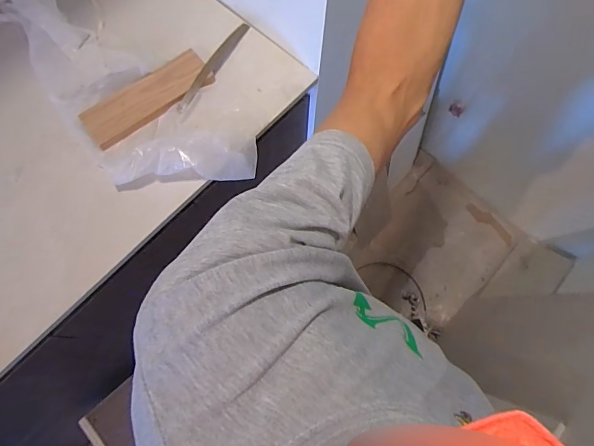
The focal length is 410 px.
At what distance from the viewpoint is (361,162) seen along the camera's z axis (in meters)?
0.303

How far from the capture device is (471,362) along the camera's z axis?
126.6 cm

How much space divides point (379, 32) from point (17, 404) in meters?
0.963

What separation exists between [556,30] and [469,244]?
0.827m

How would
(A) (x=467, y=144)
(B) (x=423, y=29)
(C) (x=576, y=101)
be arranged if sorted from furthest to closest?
(A) (x=467, y=144) > (C) (x=576, y=101) > (B) (x=423, y=29)

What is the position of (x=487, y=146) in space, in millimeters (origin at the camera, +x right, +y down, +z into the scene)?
(711, -287, 1515)

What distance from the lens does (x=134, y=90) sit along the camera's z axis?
715 millimetres

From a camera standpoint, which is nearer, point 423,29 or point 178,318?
point 178,318

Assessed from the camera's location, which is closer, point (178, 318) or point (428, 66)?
point (178, 318)

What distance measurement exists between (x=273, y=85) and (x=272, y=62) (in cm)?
4.5

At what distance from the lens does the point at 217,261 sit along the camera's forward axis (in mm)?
239

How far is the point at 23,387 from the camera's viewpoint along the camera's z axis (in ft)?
2.670

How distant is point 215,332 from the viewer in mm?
220

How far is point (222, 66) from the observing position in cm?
74.4

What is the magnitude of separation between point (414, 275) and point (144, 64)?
1.254m

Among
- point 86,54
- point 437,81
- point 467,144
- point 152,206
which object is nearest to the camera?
point 152,206

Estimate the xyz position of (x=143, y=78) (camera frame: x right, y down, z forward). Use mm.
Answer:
(-273, -256, 721)

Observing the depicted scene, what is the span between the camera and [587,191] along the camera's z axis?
1364 millimetres

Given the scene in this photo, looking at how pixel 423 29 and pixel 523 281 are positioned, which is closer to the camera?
pixel 423 29

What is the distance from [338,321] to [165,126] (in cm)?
56.1

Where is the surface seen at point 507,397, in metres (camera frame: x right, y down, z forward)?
(0.544, 0.451, 1.047)

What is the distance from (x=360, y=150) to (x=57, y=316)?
0.534 m

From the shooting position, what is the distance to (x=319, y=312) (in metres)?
0.244
